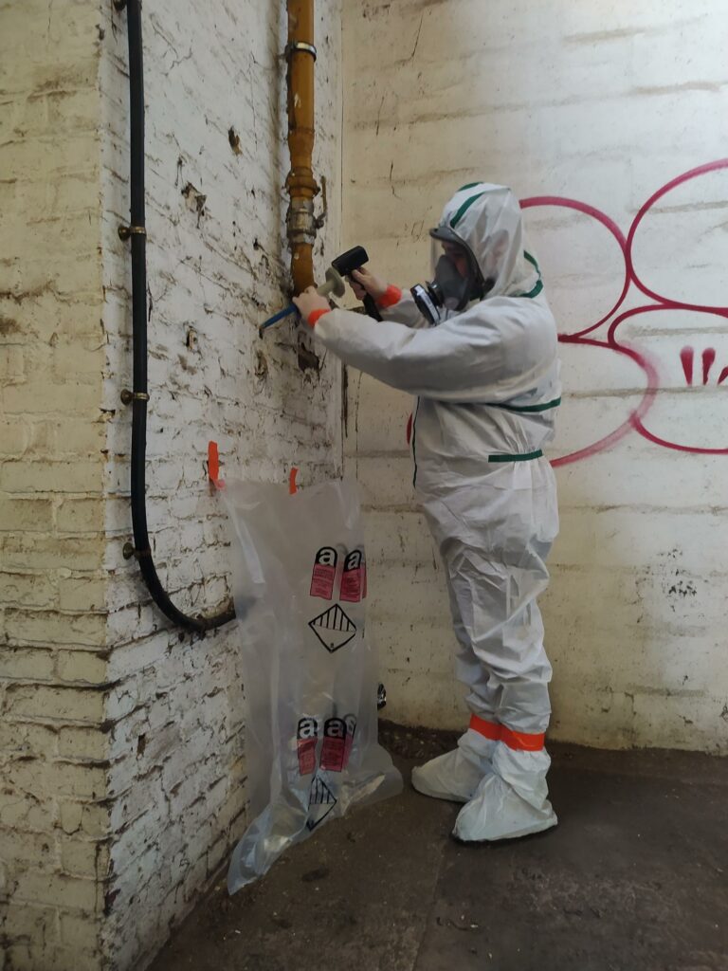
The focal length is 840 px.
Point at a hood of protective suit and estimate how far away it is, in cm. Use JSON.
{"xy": [494, 238], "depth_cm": 219.2}
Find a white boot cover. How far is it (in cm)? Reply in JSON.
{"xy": [509, 799], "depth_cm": 218.2}
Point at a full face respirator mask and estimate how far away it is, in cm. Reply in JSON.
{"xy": [449, 277], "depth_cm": 230.7}
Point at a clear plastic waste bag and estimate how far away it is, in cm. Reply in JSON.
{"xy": [304, 666], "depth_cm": 219.5}
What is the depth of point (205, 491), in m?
1.989
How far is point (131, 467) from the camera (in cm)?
171.3
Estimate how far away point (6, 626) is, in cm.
172.5
